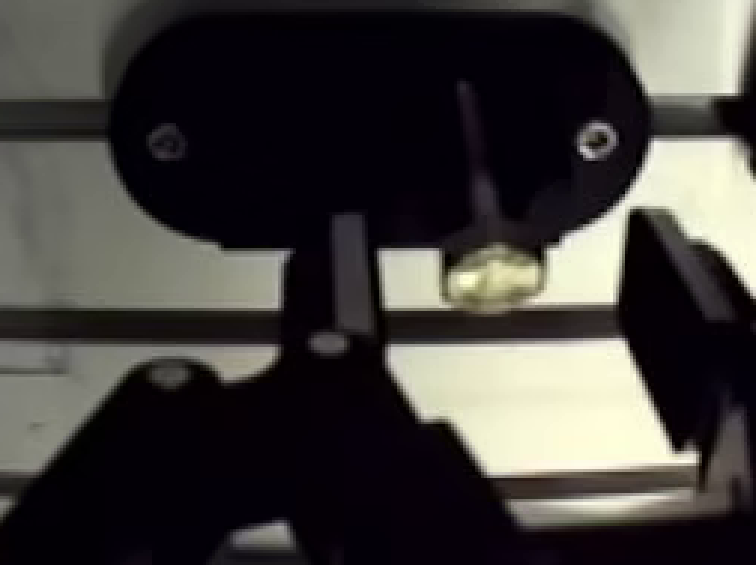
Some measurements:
Along the image's vertical axis, the black oval holder near x=264, y=124 is displaced from the bolt in this direction: up.
For the black oval holder near x=264, y=124 to get to the bolt, it must be dragged across the image to the right.
